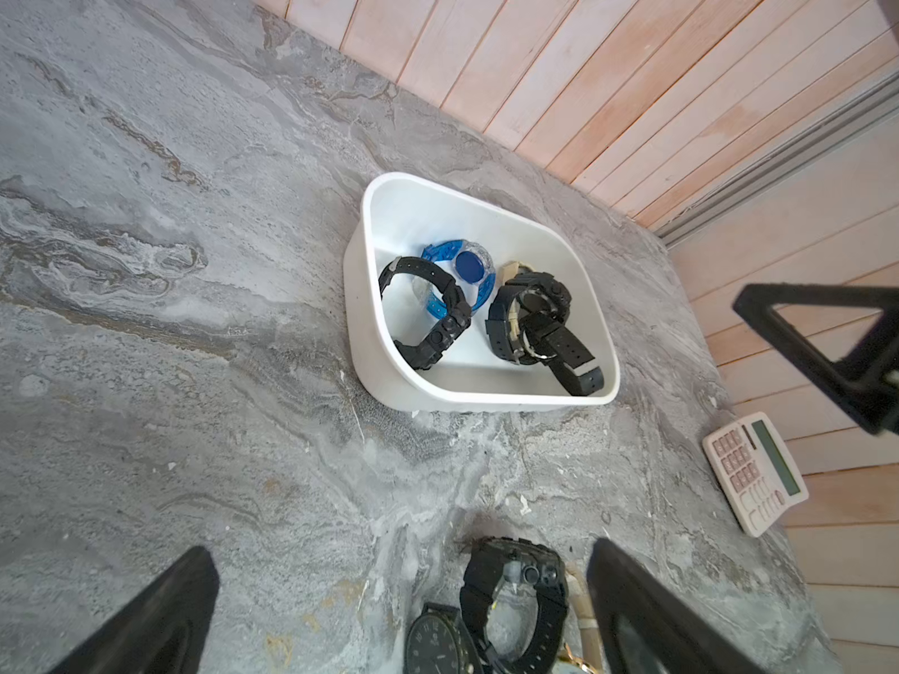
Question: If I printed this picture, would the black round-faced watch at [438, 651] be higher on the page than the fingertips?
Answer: No.

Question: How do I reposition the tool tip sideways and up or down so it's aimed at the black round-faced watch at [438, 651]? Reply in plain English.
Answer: 2.0 cm to the right and 14.2 cm down, roughly.

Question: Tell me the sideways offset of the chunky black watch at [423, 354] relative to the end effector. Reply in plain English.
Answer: For the chunky black watch at [423, 354]: 1.6 cm to the right.

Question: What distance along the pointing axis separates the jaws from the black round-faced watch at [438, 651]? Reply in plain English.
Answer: Estimated 4.9 cm.

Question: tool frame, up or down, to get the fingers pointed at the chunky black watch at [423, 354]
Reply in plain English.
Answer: In the end effector's frame, pointing straight at the chunky black watch at [423, 354] requires the gripper to move down.

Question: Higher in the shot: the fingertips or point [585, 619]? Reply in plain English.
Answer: In the shot, the fingertips appear higher than point [585, 619].

